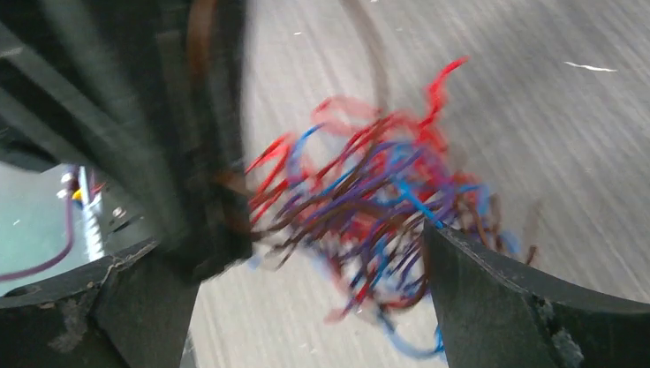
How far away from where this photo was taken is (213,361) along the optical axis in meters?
0.337

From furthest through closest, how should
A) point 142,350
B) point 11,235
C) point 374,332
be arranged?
point 11,235 → point 374,332 → point 142,350

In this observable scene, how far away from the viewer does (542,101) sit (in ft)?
0.769

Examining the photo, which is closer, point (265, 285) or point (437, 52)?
point (437, 52)

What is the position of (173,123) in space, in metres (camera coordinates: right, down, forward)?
(-0.030, -0.012, 0.074)

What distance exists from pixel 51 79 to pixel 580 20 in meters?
0.272

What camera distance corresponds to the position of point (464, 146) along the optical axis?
255 millimetres

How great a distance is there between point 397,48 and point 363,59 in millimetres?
28

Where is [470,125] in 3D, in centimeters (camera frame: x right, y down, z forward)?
(9.7, -3.9, 25.4)

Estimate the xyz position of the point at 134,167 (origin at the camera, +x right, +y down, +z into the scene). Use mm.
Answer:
(-42, -4, 83)

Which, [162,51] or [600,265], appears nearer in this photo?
[162,51]

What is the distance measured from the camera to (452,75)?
0.868 feet

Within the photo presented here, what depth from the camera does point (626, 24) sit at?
0.218 m

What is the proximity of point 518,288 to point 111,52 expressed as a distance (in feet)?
0.294

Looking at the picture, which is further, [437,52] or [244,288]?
[244,288]

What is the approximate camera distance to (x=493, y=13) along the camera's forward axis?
256 millimetres

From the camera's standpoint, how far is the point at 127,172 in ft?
0.288

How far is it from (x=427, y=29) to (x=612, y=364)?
264 millimetres

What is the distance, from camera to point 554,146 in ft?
0.750

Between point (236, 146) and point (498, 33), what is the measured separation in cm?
23.3

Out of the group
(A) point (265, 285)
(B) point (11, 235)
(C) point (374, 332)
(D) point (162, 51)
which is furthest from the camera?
(B) point (11, 235)

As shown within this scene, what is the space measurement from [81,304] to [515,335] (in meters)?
0.087

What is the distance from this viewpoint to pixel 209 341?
343mm
